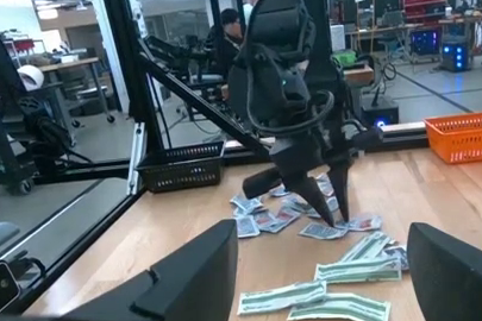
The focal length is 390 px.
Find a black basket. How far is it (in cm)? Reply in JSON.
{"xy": [183, 168], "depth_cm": 67.8}
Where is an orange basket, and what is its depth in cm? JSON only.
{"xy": [480, 136], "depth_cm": 62.7}
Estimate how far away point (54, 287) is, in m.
0.442
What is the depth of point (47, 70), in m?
3.453
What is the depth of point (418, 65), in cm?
469.9
